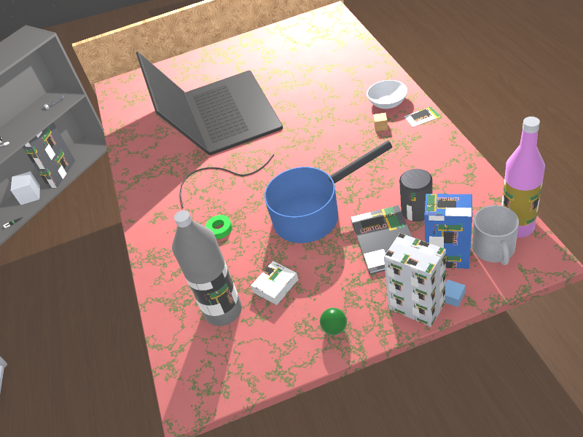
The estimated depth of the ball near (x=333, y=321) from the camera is one hundred twenty-six centimetres.
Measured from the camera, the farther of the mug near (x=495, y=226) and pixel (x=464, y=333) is pixel (x=464, y=333).
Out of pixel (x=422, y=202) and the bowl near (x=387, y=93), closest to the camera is pixel (x=422, y=202).
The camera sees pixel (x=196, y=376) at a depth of one hundred twenty-nine centimetres.
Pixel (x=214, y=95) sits one hundred ninety-five centimetres from the camera.
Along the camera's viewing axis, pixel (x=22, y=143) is two hundred sixty-nine centimetres out.
